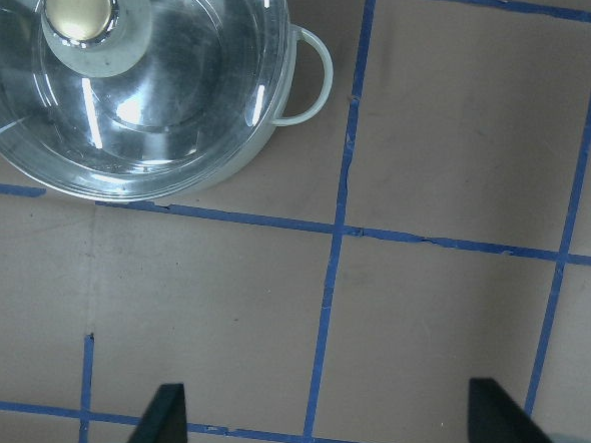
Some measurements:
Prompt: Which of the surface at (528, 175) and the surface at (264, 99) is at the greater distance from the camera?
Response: It would be the surface at (528, 175).

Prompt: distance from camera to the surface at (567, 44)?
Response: That's 45.2 centimeters.

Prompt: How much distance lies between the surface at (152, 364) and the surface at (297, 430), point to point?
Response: Roughly 17.4 centimeters.

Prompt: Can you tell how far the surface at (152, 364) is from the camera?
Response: Roughly 49.8 centimeters.

